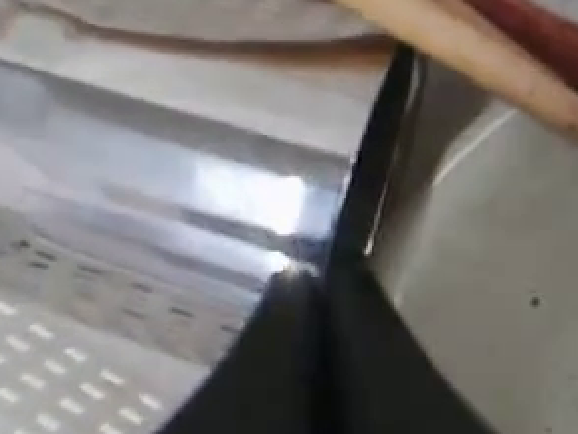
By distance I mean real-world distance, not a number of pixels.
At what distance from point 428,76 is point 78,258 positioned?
0.08 metres

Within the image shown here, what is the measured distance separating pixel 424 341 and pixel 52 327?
0.276 feet

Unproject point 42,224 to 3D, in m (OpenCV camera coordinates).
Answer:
(-0.039, 0.001, 0.157)

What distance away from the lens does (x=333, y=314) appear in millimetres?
105

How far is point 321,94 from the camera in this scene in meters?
0.14

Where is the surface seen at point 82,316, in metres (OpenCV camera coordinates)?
(-0.035, 0.016, 0.168)

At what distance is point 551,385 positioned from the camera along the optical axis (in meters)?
0.19

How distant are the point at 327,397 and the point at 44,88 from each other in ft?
0.25

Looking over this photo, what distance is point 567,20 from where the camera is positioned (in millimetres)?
164

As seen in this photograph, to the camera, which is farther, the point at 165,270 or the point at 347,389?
the point at 165,270

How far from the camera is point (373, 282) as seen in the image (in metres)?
0.12

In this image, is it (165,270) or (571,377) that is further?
(571,377)

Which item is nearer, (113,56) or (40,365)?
(113,56)

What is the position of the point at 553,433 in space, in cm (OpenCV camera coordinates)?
(5.1, 4.1, 19.4)

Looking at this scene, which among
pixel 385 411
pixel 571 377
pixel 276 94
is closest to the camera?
pixel 385 411

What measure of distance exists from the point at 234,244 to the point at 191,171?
0.042 ft

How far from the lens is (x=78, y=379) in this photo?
0.694 ft

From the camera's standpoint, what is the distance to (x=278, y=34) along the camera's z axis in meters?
0.15

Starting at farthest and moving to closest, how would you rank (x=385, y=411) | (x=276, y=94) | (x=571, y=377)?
1. (x=571, y=377)
2. (x=276, y=94)
3. (x=385, y=411)

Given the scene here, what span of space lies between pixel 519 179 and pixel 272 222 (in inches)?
2.49

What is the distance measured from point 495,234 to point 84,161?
82mm

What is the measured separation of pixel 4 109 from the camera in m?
0.15

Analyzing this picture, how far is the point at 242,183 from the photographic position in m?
0.14
